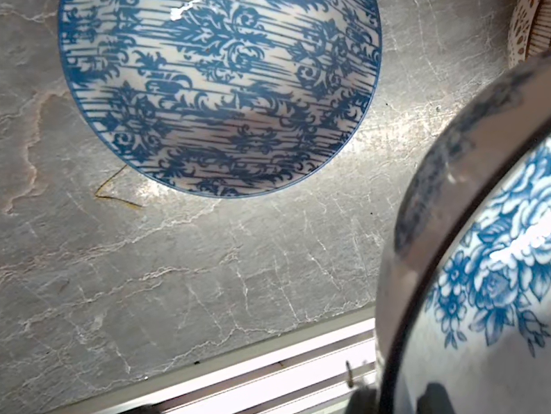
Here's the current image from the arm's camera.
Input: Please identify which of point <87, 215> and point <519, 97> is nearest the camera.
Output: Point <519, 97>.
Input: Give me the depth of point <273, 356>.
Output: 13.3in.
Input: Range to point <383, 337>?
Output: 3.4in.
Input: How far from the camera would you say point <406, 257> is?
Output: 3.2in.
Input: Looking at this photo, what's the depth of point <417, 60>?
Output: 10.1in.
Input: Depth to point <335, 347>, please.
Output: 13.5in.
